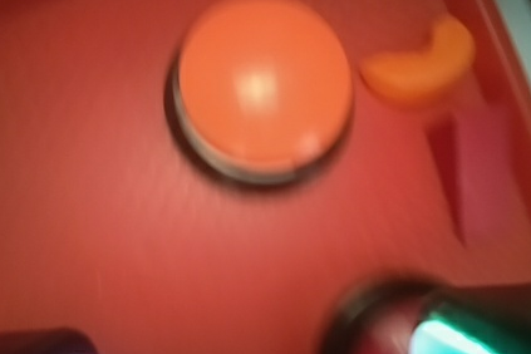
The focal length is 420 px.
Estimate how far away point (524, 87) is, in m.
0.20
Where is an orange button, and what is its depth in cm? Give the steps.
Position in the image: (262, 80)
Opposite edges: (176, 87), (350, 87)
Apparent span = 350 − 176 = 174 px
Real span ≈ 7.1 cm
Distance from the camera = focal length × real span / apparent span = 420 × 7.1 / 174 = 17.1 cm
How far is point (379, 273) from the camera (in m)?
0.20
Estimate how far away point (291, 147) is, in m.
0.17
